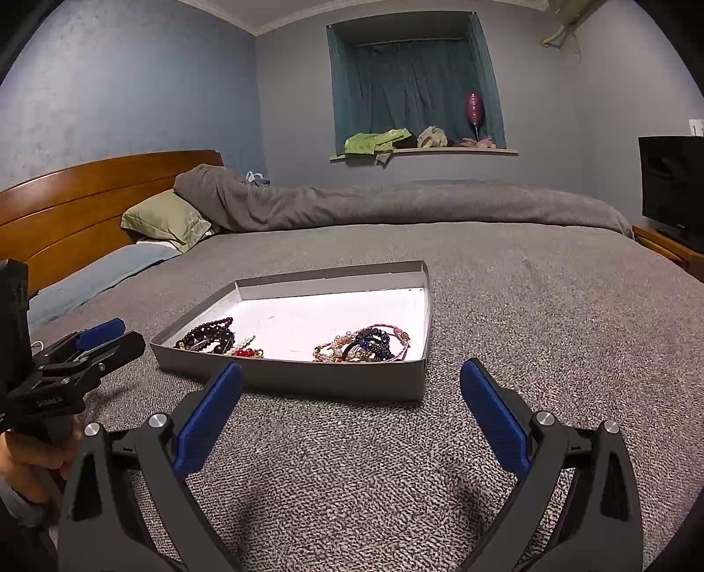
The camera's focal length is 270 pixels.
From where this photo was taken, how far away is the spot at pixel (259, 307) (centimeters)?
37.0 cm
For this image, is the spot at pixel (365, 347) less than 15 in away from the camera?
yes
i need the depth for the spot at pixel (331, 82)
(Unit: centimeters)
187.3 cm
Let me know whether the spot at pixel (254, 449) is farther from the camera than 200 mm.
no
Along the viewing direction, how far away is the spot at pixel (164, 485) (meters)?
0.039 m
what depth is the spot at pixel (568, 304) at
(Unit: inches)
9.6 in
